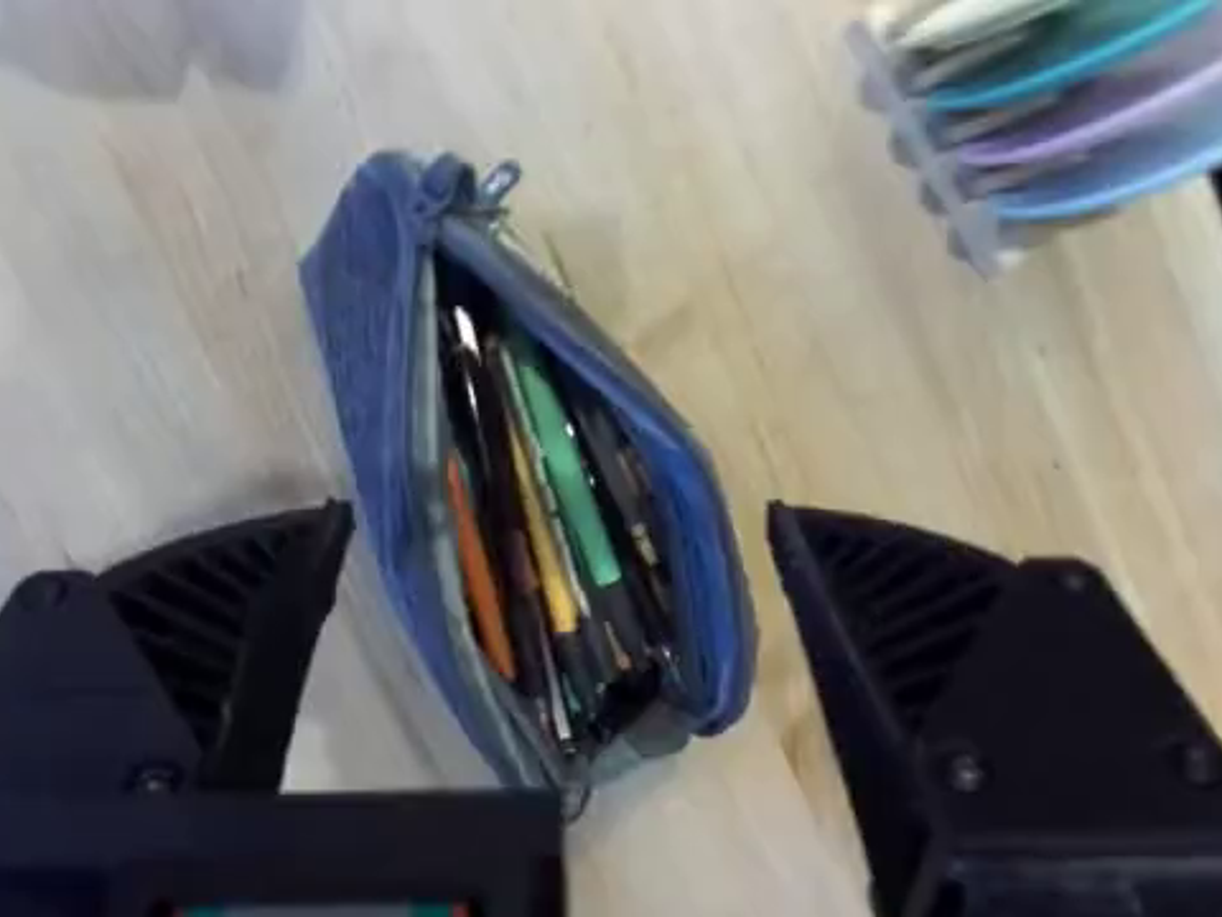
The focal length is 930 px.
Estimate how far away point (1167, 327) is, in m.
0.445
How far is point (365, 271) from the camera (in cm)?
30.5
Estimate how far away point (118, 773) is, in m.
0.110
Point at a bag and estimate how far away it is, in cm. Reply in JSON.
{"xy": [418, 240], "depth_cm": 27.0}
